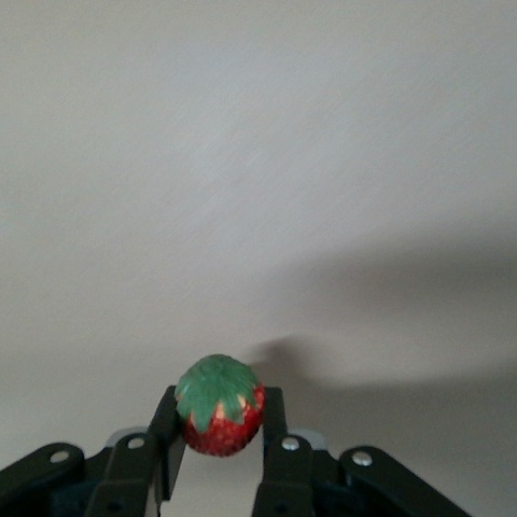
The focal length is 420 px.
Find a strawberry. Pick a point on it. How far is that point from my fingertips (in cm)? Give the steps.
Where the fingertips would meet: at (226, 411), depth ≈ 16.4 cm
Strawberry: at (221, 395), depth ≈ 13.3 cm
Ahead = object depth − fingertip depth = 13.3 − 16.4 = -3.1 cm
Right of the fingertips ≈ 0.0 cm
Down from the fingertips ≈ -1.6 cm
Total distance = √(ahead² + right² + down²) = √((-3.1)² + 0.0² + (-1.6)²) = 3.5 cm
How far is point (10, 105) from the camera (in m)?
0.212
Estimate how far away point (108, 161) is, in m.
0.201
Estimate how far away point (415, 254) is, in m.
0.167
